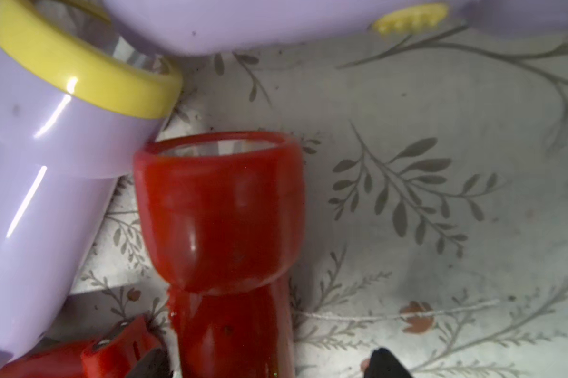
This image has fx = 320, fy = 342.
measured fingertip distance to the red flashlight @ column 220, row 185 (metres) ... 0.06
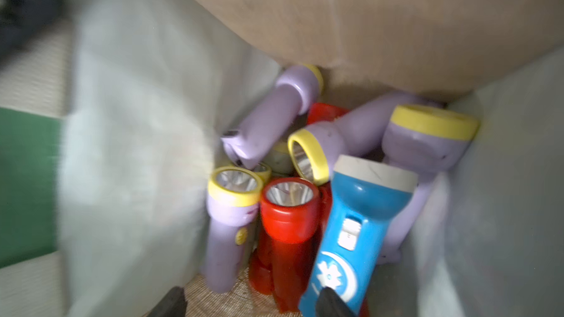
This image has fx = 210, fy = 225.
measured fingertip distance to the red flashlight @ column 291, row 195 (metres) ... 0.08
